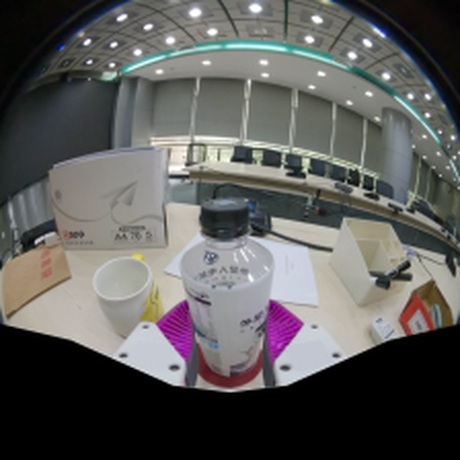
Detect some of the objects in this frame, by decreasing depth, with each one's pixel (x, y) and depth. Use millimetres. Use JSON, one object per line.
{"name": "black office chair", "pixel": [354, 175], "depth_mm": 4369}
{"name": "black office chair", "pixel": [292, 163], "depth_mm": 4363}
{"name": "black office chair", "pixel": [368, 181], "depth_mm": 4316}
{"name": "black office chair", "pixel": [337, 173], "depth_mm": 4246}
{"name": "black office chair", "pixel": [272, 159], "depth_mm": 4226}
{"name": "black office chair", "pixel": [241, 155], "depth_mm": 4223}
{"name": "black office chair", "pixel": [317, 167], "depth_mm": 4036}
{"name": "white paper sheet", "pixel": [294, 280], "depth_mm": 332}
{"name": "beige desk organizer", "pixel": [362, 247], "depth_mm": 316}
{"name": "white cardboard box", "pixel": [111, 198], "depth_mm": 306}
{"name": "white mug", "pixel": [122, 286], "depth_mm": 216}

